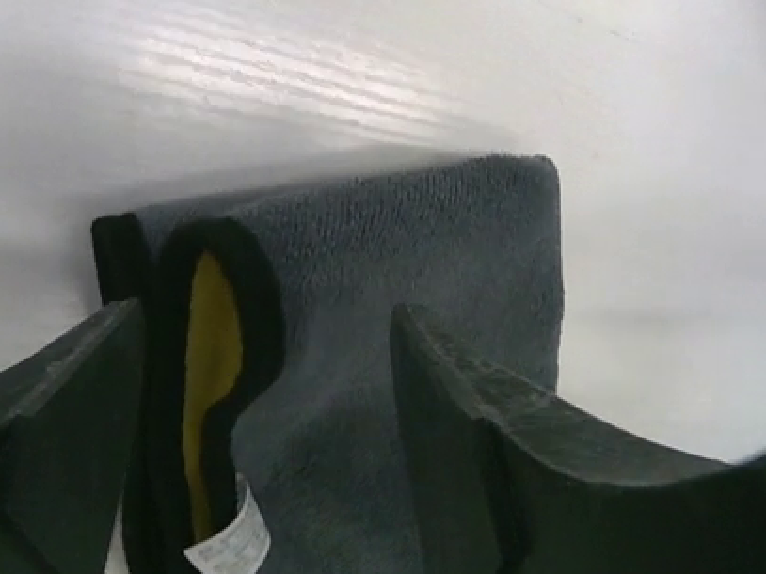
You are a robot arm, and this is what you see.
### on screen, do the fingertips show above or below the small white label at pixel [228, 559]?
above

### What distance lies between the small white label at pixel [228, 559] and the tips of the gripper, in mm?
74 millimeters

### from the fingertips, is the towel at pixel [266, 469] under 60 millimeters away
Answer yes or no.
no

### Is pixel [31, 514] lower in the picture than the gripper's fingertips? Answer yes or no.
yes

